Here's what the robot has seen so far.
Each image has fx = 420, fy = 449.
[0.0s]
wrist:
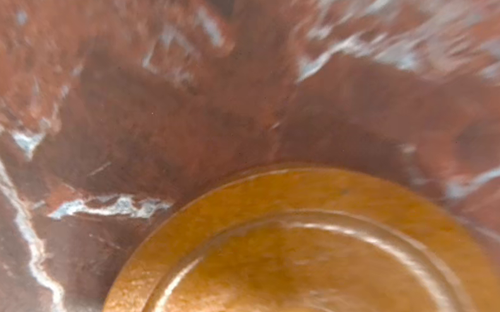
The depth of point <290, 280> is 11.0 cm.
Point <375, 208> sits 10.8 cm from the camera.
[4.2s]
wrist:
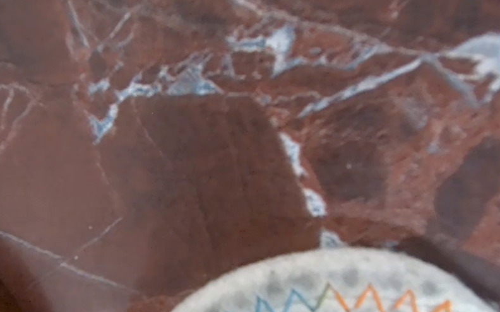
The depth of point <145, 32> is 8.8 cm.
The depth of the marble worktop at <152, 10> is 8.8 cm.
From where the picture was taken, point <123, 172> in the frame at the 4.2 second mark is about 9.2 cm away.
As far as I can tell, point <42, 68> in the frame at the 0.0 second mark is 10.3 cm from the camera.
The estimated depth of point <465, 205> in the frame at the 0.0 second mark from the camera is 12.3 cm.
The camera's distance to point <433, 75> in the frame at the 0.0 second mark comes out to 11.7 cm.
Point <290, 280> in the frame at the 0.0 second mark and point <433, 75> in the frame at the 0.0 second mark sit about 5.9 cm from each other.
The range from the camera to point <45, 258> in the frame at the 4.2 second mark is 9.4 cm.
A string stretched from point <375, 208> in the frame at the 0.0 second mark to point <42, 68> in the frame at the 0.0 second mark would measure 8.9 cm.
